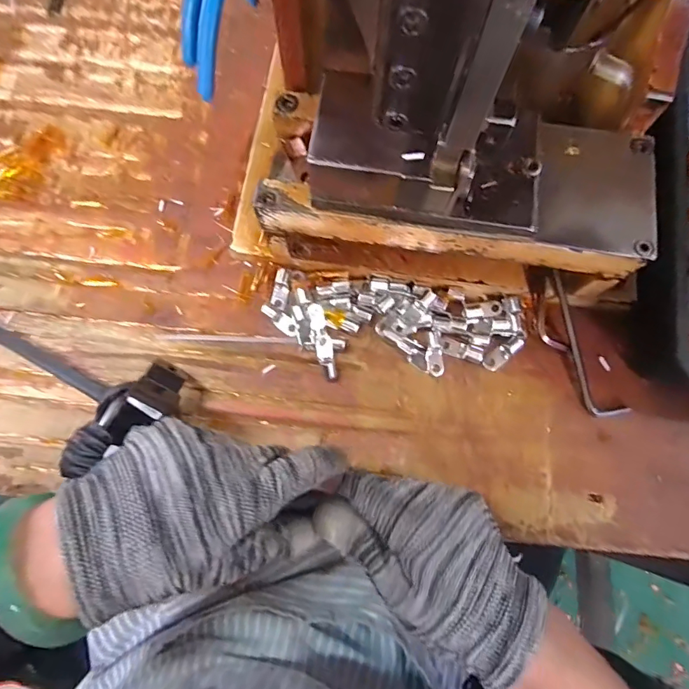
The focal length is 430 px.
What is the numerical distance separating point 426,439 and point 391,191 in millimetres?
171

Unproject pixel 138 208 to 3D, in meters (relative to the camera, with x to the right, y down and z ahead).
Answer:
(-0.169, -0.112, 0.353)

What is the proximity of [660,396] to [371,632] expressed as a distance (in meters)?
0.300

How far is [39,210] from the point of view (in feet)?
1.142

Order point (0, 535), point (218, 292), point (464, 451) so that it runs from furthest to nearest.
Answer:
point (218, 292) → point (464, 451) → point (0, 535)

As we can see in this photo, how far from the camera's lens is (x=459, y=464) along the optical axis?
0.987ft

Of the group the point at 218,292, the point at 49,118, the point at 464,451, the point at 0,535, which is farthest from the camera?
the point at 49,118

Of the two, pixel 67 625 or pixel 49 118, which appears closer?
pixel 67 625

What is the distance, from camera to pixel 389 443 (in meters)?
0.308

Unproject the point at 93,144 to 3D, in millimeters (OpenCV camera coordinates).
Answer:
(-212, -169, 365)

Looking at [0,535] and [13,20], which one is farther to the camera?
[13,20]

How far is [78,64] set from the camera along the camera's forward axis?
0.383 metres

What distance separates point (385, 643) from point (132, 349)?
319mm

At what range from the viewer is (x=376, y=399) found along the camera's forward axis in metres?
0.315

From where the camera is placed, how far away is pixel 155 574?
17.8 centimetres

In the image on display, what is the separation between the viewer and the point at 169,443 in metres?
0.201

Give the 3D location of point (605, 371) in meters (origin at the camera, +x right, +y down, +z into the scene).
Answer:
(0.193, 0.020, 0.319)

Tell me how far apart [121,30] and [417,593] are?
50.4 cm

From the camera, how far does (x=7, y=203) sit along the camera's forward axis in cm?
34.8

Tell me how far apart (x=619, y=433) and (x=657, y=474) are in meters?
0.038

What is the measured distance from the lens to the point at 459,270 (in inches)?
12.93

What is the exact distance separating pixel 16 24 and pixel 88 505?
459 mm
